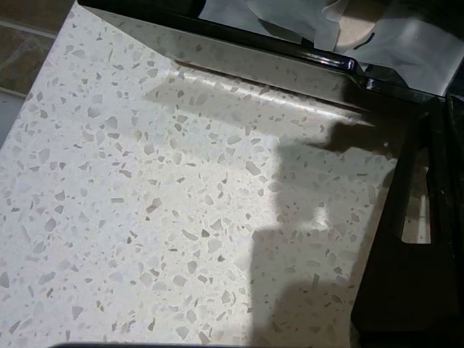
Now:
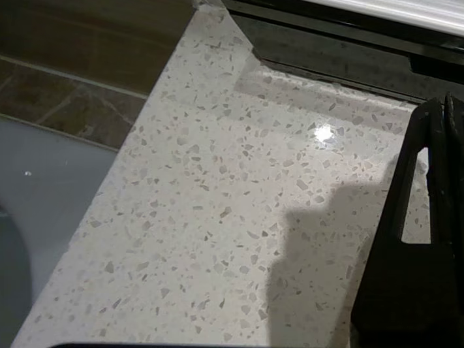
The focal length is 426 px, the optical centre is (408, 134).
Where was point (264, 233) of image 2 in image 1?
[205, 232]
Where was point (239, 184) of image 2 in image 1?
[170, 169]
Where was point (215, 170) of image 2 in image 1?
[139, 150]
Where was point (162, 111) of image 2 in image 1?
[67, 73]
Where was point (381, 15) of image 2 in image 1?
out of view
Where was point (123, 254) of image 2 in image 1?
[21, 263]
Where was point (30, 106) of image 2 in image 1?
out of view
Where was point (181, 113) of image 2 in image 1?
[92, 75]
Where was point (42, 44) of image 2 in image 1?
out of view
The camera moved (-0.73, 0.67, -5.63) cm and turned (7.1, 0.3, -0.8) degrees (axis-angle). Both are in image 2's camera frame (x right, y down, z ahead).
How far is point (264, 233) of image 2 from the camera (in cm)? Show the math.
Same point in image 1: (205, 232)
Lens distortion: small
With the camera's turn undone = (205, 232) rotated by (-7.1, -0.3, 0.8) degrees = (193, 287)
Shift in x = 193 - 264 = -71 px
Pixels from centre = 193 - 408 = -215 px
Depth = (focal length * move right - pixels from centre * move ahead) / shift = (426 * (-0.73) - (-215) * (-5.63)) / (-71) = (-310.98 - 1210.45) / (-71) = -1521.43 / (-71) = 21.4 cm
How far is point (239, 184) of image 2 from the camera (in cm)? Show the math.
Same point in image 1: (170, 169)
Lens distortion: small
With the camera's turn undone = (170, 169) rotated by (-7.1, -0.3, 0.8) degrees = (162, 220)
Shift in x = 162 - 239 = -77 px
Pixels from centre = 162 - 408 = -246 px
Depth = (focal length * move right - pixels from centre * move ahead) / shift = (426 * (-0.73) - (-246) * (-5.63)) / (-77) = (-310.98 - 1384.98) / (-77) = -1695.96 / (-77) = 22.0 cm
